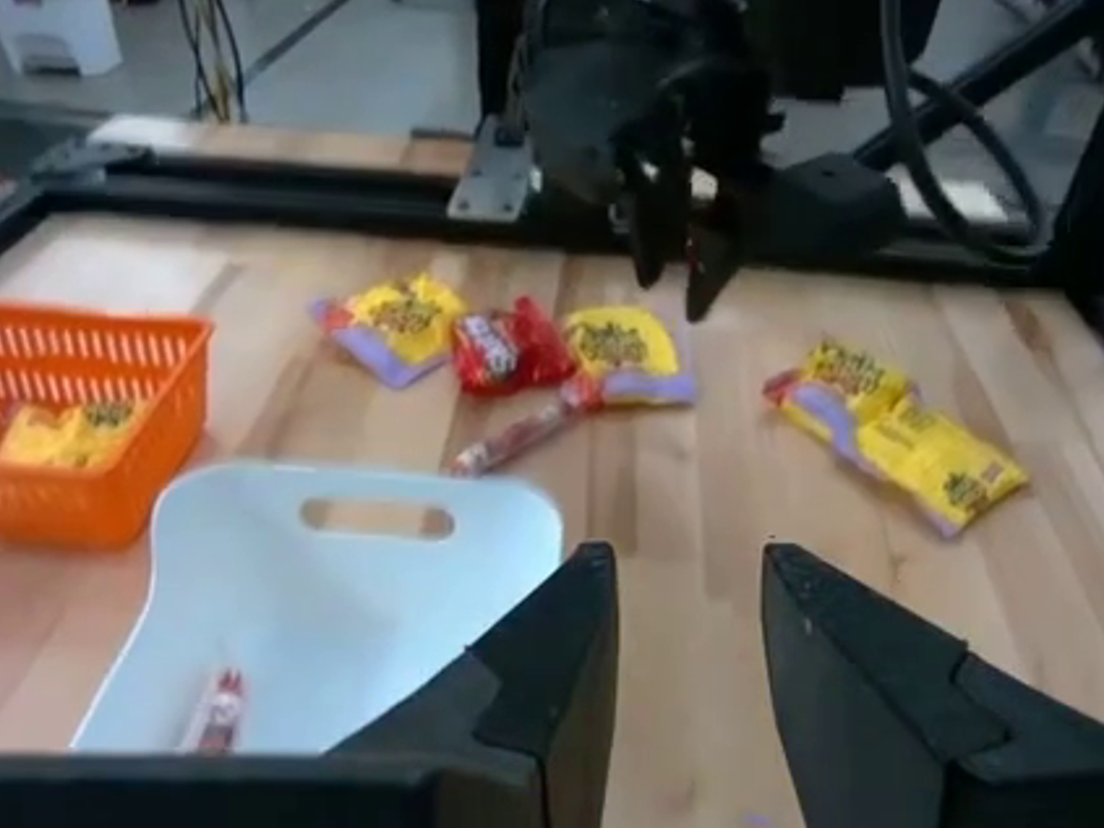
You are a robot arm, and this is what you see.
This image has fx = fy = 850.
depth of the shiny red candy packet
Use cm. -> 47
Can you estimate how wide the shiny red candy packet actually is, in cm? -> 6
